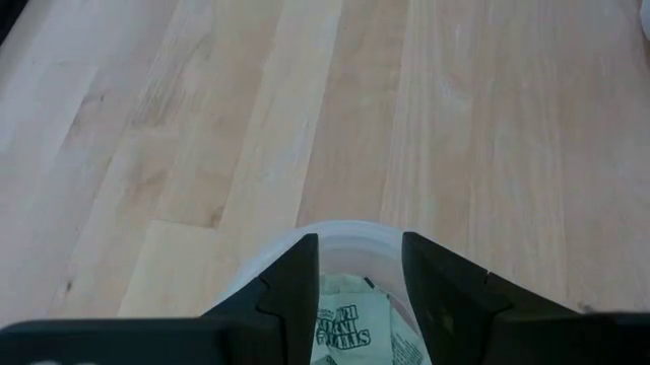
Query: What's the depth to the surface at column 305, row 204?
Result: The distance between the lens and the surface at column 305, row 204 is 18.5 cm.
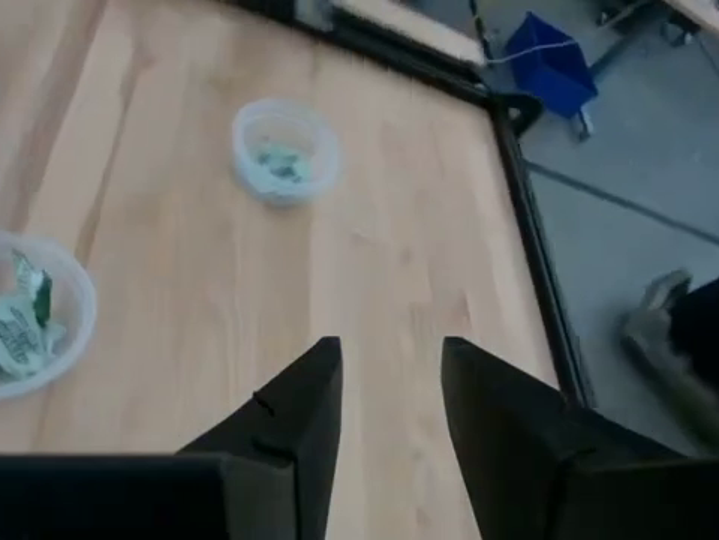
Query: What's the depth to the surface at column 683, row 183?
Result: The distance between the lens and the surface at column 683, row 183 is 324.4 cm.
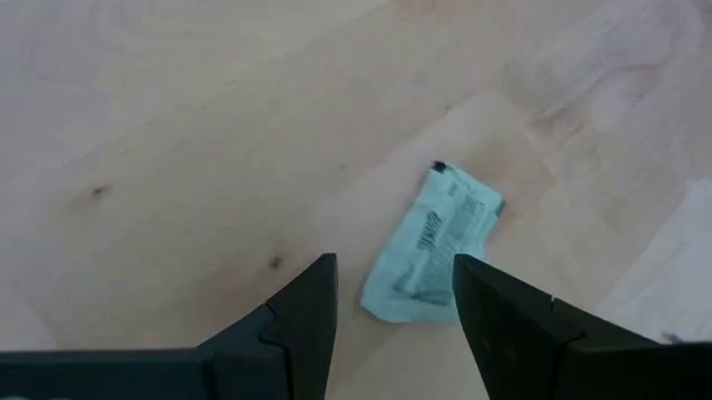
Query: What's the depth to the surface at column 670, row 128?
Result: The distance between the lens and the surface at column 670, row 128 is 12.8 cm.
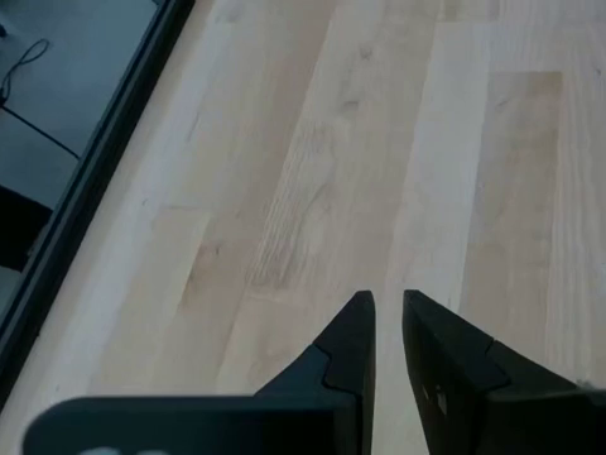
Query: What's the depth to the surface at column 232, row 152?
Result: The distance between the lens and the surface at column 232, row 152 is 32.8 cm.
